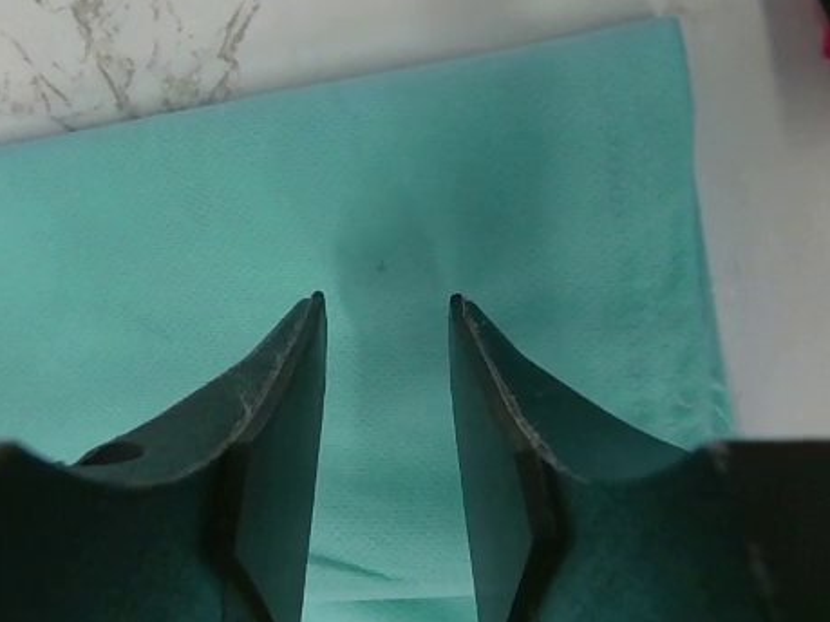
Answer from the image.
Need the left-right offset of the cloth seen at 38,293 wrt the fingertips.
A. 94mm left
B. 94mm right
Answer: A
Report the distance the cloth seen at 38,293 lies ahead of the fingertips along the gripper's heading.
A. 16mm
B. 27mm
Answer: B
